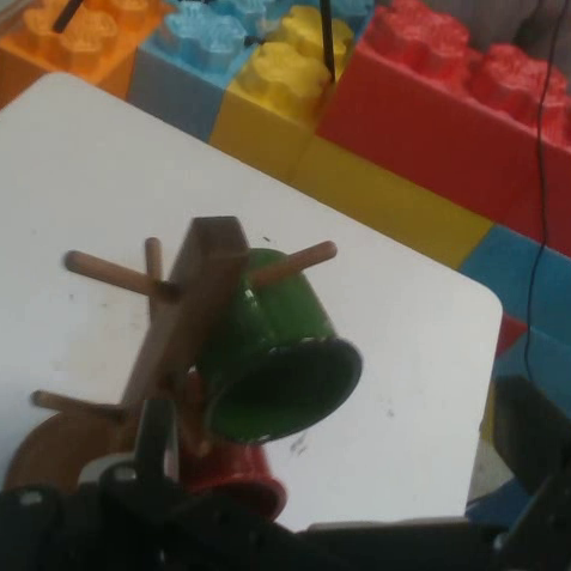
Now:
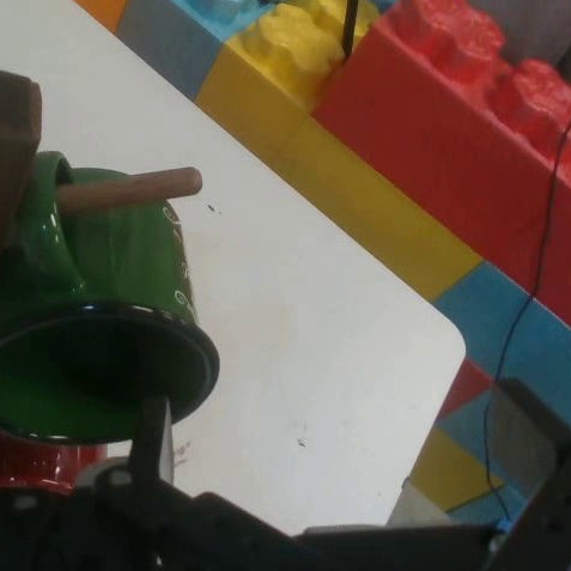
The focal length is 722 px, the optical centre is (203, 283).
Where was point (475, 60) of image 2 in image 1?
[449, 58]
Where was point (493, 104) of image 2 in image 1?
[473, 91]
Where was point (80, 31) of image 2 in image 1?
[121, 118]
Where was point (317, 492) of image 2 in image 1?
[414, 449]
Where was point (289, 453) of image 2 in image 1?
[383, 423]
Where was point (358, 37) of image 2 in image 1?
[338, 55]
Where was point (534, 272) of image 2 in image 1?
[541, 225]
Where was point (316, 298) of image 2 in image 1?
[370, 293]
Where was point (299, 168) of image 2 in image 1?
[314, 180]
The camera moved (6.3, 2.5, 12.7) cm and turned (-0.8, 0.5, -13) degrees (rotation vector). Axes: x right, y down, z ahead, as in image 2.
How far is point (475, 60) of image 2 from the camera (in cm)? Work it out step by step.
Match in image 1: (449, 58)
Lens distortion: small
Without the rotation = (449, 58) rotated by (0.8, -0.5, 13) degrees = (488, 108)
Parallax in y = 108 - 60 = 48 px
Pixels from centre = 108 - 283 = -175 px
Depth = (focal length × move down - pixels from centre × move ahead) / parallax = (722 × 2.5 - (-175) × 12.7) / 48 = (1805 - (-2222.5)) / 48 = 4027.5 / 48 = 83.9 cm
